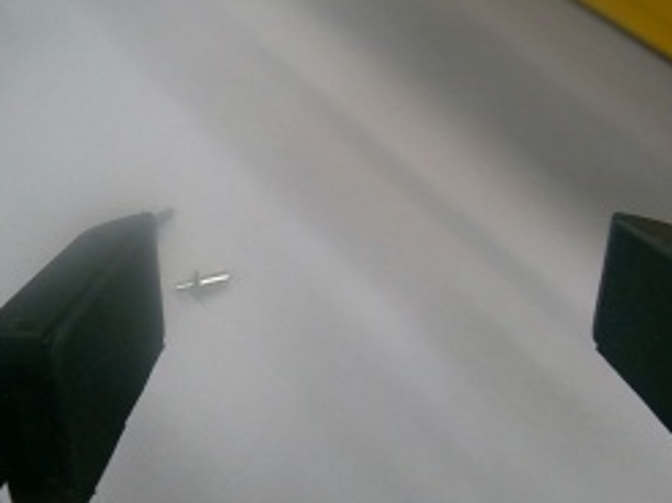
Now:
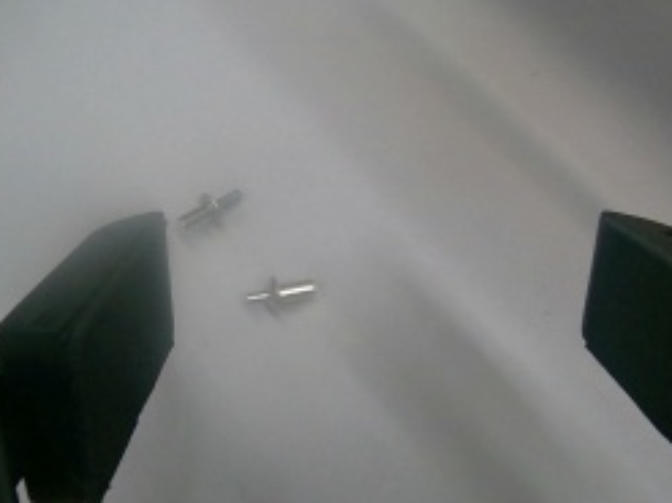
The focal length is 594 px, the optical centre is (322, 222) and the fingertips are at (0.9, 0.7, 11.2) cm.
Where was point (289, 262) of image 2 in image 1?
[210, 257]
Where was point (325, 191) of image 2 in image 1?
[238, 203]
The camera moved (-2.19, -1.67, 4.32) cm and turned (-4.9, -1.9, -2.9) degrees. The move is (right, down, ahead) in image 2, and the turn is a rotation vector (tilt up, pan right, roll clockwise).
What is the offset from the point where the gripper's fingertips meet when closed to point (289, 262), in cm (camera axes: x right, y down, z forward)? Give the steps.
In image 1: (210, 257)
Lens distortion: small
With the camera's turn undone = (210, 257) rotated by (4.9, 1.9, 2.9) degrees = (230, 201)
Shift in y = 201 - 262 = -61 px
Pixels from centre = 201 - 222 = -21 px
Depth = (focal length × move down - pixels from centre × move ahead) / shift = (594 × (-1.67) - (-21) × 4.32) / (-61) = (-991.98 - (-90.72)) / (-61) = -901.26 / (-61) = 14.8 cm
Right of the camera = (x - centre x) × depth / focal length = (289 - 322) × 14.8 / 594 = -0.8 cm
Down from the camera = (y - centre y) × depth / focal length = (262 - 222) × 14.8 / 594 = 1.0 cm
From the fingertips = (right, down, depth) - fingertips = (-0.8, 1.0, 14.8) - (0.9, 0.7, 11.2) = (-1.7, 0.3, 3.6) cm
If I closed now, would that point be between the fingertips? no
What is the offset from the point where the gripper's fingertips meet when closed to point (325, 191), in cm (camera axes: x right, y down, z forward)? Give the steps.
In image 1: (238, 203)
Lens distortion: small
With the camera's turn undone = (238, 203) rotated by (4.9, 1.9, 2.9) degrees = (260, 148)
Shift in x = 260 - 325 = -65 px
Pixels from centre = 260 - 322 = -62 px
Depth = (focal length × move right - pixels from centre × move ahead) / shift = (594 × (-2.19) - (-62) × 4.32) / (-65) = (-1300.86 - (-267.84)) / (-65) = -1033.02 / (-65) = 15.9 cm
Right of the camera = (x - centre x) × depth / focal length = (325 - 322) × 15.9 / 594 = 0.1 cm
Down from the camera = (y - centre y) × depth / focal length = (191 - 222) × 15.9 / 594 = -0.8 cm
From the fingertips = (right, down, depth) - fingertips = (0.1, -0.8, 15.9) - (0.9, 0.7, 11.2) = (-0.8, -1.5, 4.7) cm
If I closed now, would that point be between the fingertips? no
